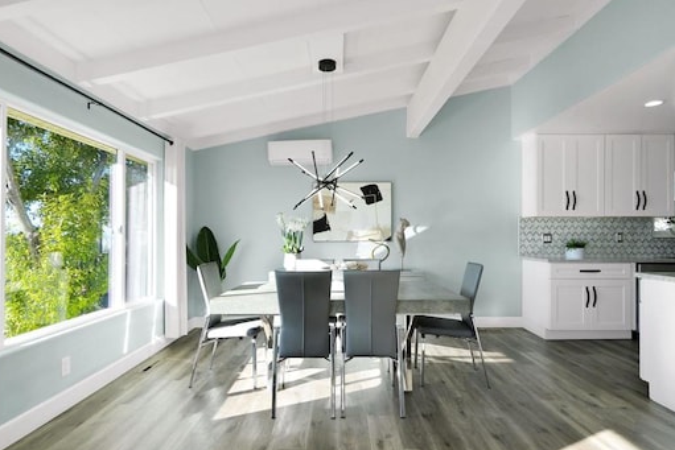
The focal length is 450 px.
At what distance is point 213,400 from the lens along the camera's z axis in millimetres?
3060

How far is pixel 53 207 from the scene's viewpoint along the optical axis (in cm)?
313

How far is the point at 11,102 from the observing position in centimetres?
266

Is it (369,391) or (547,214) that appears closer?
(369,391)

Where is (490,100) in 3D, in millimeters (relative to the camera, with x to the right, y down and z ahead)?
(1863, -1504, 5500)

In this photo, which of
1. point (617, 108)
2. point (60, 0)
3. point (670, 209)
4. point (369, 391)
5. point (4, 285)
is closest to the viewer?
point (60, 0)

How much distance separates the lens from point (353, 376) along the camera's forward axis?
11.8 feet

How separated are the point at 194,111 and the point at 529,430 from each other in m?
3.82

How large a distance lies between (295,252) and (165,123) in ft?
6.00

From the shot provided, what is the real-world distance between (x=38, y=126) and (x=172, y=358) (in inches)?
87.6

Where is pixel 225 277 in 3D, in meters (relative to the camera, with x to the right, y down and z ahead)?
(-1.35, 0.64, 5.46)

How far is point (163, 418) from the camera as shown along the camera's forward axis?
275 centimetres

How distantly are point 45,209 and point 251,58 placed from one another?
71.1 inches

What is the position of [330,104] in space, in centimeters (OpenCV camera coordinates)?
(-7, -132, 503)

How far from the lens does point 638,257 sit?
5.14 meters

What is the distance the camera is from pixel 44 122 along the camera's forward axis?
303 centimetres

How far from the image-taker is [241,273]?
216 inches

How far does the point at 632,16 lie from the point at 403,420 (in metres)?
3.11

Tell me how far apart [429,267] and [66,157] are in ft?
12.6

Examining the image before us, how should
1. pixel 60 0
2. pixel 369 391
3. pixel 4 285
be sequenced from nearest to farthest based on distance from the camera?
1. pixel 60 0
2. pixel 4 285
3. pixel 369 391

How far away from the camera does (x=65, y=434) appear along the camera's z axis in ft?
8.38

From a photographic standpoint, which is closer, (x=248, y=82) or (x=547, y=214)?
(x=248, y=82)

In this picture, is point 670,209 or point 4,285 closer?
point 4,285
